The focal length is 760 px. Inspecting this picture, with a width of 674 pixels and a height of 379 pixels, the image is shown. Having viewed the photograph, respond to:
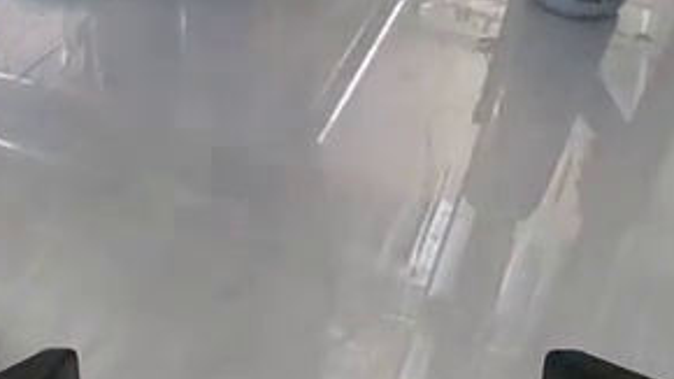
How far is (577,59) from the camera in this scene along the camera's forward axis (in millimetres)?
425

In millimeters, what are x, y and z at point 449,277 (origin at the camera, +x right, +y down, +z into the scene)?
(42, 34, 293)

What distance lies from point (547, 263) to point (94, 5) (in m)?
0.28

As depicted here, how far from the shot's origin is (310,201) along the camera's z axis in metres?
0.32

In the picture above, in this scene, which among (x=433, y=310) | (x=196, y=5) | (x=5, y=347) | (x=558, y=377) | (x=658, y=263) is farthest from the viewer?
(x=196, y=5)

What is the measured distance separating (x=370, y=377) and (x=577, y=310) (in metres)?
0.09

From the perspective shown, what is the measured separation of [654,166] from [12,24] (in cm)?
32.6

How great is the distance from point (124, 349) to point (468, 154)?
0.595 feet

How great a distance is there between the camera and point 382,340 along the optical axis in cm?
26.6

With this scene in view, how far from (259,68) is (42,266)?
0.527 ft

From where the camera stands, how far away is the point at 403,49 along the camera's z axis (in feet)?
1.35

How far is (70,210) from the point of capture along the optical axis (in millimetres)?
294

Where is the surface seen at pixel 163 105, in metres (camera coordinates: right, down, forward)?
(-0.082, -0.039, 0.353)

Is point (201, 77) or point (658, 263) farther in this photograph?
point (201, 77)

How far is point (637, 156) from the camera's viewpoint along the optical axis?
1.198 feet

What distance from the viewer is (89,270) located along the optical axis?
272mm

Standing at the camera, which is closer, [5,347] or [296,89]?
[5,347]

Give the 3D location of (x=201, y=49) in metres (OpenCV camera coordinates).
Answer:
(-0.071, -0.072, 0.392)

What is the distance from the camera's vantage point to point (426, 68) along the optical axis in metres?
0.40

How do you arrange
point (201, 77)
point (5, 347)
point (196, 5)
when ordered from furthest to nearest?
1. point (196, 5)
2. point (201, 77)
3. point (5, 347)

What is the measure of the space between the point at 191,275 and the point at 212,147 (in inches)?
3.00

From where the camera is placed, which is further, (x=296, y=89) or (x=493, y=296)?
(x=296, y=89)

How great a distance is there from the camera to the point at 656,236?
326 millimetres
